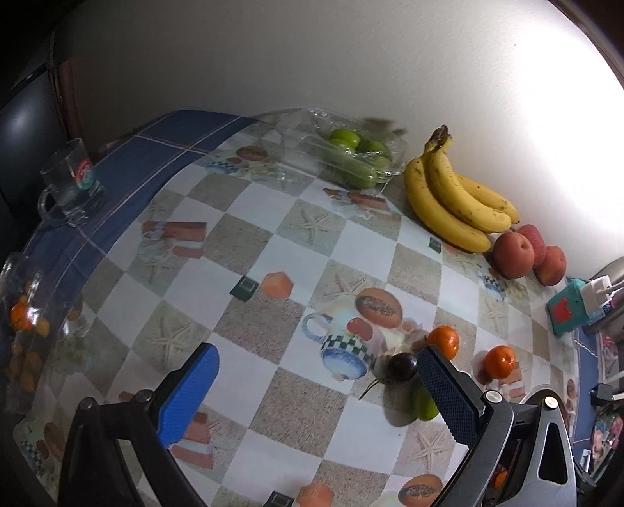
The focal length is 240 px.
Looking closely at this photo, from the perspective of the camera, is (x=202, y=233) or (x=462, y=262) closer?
(x=202, y=233)

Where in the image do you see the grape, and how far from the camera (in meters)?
(403, 367), 0.192 meters

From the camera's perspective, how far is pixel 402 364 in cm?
19.3

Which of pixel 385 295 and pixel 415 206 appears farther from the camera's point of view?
pixel 415 206

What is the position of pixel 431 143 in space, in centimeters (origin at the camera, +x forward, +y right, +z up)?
(28.2, 16.8, 19.1)

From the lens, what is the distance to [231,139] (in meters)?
0.353

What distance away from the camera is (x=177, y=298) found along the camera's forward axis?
20.7 cm

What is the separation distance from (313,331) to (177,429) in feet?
0.529

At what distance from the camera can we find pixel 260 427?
0.164 m

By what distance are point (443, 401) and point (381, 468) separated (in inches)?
5.62

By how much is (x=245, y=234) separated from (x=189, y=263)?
70mm

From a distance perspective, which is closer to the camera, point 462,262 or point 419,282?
point 419,282

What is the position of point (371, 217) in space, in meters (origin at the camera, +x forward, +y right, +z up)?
(0.297, 0.071, 0.074)

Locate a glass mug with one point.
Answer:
[68,183]

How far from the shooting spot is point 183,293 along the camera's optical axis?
21.1 cm

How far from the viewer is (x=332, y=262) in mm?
255

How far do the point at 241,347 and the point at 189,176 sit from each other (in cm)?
24.9

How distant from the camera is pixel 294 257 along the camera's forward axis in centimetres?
25.1

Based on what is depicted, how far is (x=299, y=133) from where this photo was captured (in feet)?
1.002

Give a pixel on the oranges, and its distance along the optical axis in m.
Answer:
(445, 340), 0.197 m
